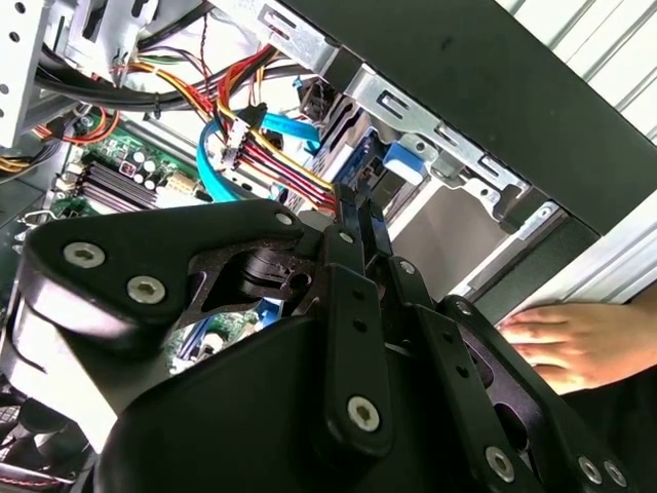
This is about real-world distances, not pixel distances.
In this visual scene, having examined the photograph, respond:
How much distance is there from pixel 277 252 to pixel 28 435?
0.345m

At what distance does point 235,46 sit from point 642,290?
0.451 meters

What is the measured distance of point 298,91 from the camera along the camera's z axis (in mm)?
297

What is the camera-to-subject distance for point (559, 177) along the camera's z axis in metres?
0.152

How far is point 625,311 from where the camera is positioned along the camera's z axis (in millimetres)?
408

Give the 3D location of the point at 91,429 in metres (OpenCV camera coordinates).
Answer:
(-0.039, 0.031, 0.067)

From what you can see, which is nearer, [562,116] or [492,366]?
[492,366]

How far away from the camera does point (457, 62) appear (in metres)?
0.130

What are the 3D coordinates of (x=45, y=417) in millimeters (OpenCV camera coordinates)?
(-231, 142, 330)

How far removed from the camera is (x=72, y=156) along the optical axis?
309mm

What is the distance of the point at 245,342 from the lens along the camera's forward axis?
3.04 inches

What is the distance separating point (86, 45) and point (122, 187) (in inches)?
4.52

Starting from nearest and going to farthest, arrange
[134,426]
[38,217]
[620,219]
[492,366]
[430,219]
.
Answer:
[134,426] < [492,366] < [620,219] < [430,219] < [38,217]

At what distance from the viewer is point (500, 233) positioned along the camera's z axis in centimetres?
18.5

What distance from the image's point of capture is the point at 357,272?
0.108 meters

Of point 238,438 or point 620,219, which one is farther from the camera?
point 620,219

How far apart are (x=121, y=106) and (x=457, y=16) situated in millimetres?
198

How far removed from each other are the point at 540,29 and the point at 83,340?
0.334 m

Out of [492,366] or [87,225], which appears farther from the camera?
[492,366]

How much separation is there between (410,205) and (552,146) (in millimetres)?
60

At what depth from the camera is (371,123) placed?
6.85 inches

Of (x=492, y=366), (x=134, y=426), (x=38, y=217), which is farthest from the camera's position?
(x=38, y=217)

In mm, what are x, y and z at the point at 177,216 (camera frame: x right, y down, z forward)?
(-34, -6, 92)
